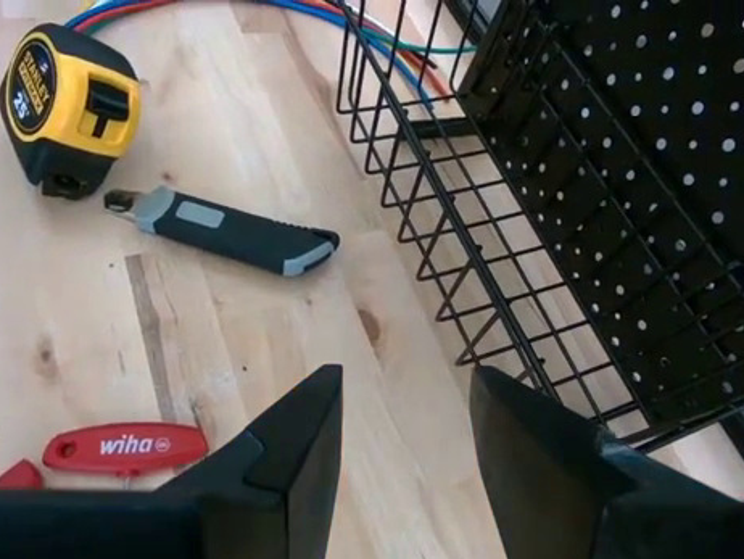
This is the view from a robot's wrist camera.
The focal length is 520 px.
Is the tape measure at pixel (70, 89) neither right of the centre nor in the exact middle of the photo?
yes
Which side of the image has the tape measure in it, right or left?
left
